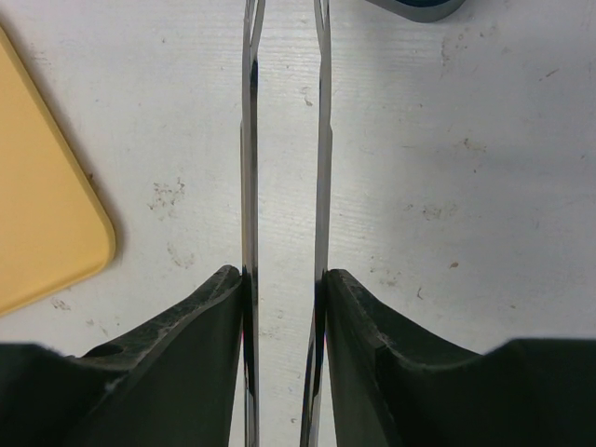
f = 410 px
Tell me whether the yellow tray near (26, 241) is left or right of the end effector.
Confirmed: left.
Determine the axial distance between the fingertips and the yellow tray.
13.4 cm ahead.
